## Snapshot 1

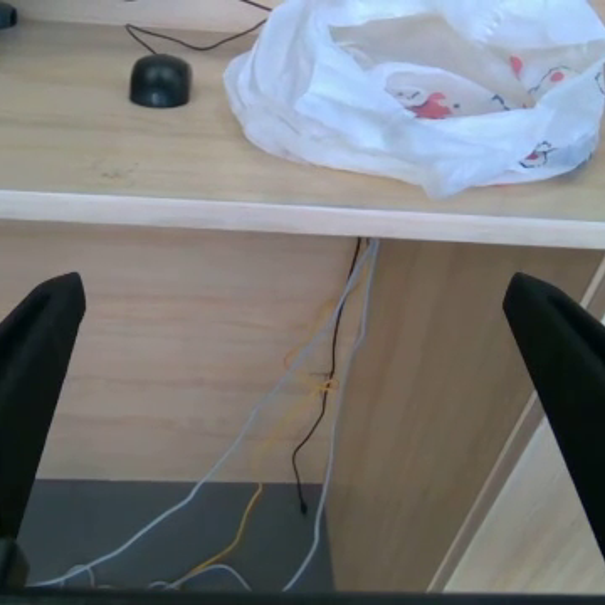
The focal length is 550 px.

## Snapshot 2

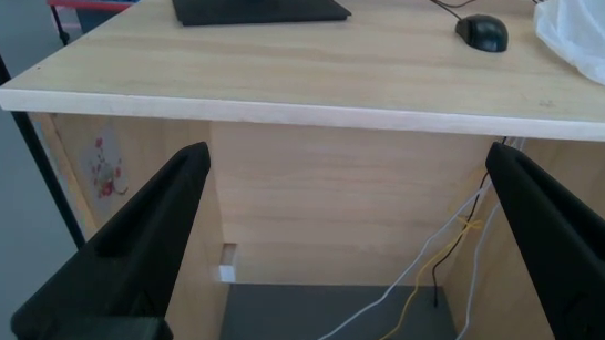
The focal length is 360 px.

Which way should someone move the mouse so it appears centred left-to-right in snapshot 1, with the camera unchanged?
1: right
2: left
1
